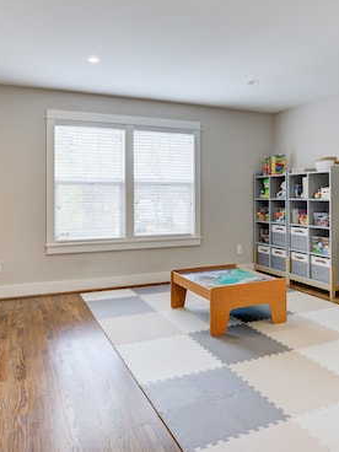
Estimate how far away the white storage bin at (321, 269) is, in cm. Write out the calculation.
Edges: (320, 256), (320, 282)
Actual size ≈ 30.3 cm
Size in the image = 282 - 256 = 26 px
Focal length ≈ 380 px
Distance from the camera = focal length · actual size / size in the image = 380 · 30.3 / 26 = 442.8 cm
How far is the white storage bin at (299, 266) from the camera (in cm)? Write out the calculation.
Edges: (299, 252), (299, 276)
Actual size ≈ 29.9 cm
Size in the image = 276 - 252 = 24 px
Distance from the camera = focal length · actual size / size in the image = 380 · 29.9 / 24 = 473.4 cm
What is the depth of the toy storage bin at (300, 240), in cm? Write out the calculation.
Edges: (299, 227), (299, 251)
Actual size ≈ 30.4 cm
Size in the image = 251 - 227 = 24 px
Distance from the camera = focal length · actual size / size in the image = 380 · 30.4 / 24 = 481.3 cm
